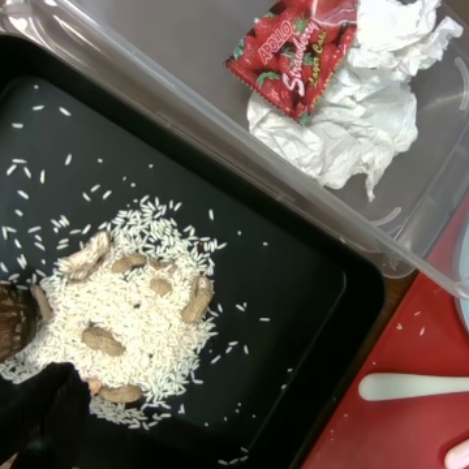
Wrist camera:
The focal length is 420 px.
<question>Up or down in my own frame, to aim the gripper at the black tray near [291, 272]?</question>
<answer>down</answer>
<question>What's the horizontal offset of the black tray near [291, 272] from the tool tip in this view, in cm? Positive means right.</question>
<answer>0.1</answer>
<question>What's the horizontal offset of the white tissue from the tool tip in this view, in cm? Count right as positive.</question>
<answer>4.7</answer>
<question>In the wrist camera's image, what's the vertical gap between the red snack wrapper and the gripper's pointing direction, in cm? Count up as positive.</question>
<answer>5.8</answer>
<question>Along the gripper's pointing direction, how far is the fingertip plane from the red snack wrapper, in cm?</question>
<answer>20.1</answer>
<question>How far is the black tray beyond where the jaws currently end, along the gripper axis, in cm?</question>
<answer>18.5</answer>
